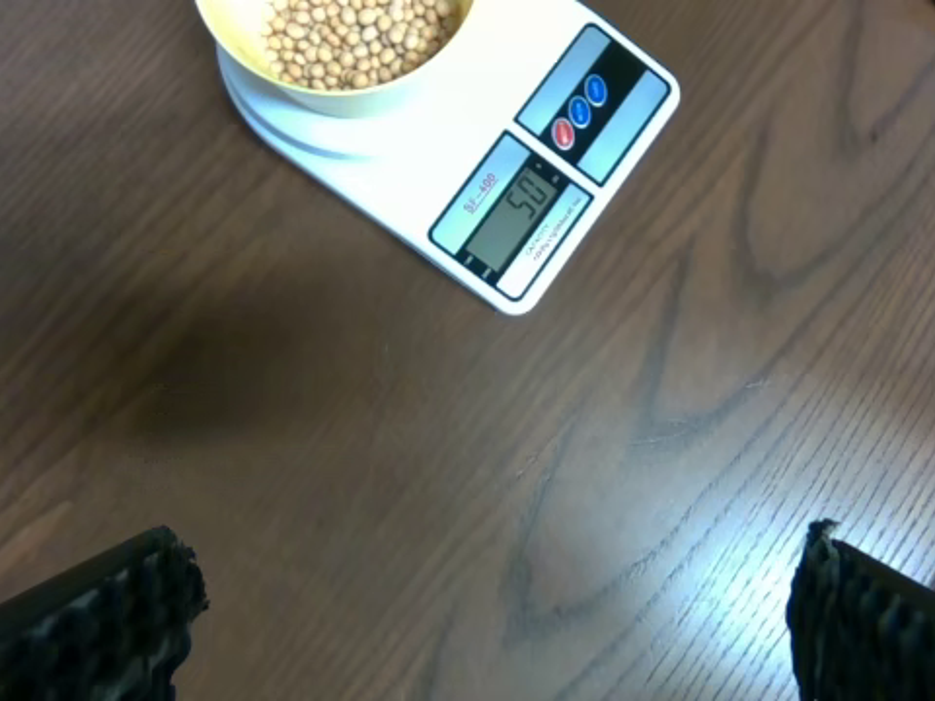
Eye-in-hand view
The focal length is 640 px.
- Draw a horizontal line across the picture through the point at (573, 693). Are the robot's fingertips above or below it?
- In the picture, the robot's fingertips are above the point at (573, 693).
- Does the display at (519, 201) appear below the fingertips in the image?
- No.
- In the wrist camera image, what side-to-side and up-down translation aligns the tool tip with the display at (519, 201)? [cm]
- Adjust 0.9 cm to the right and 0.1 cm up.
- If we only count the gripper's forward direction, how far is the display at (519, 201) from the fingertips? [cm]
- About 24.1 cm.
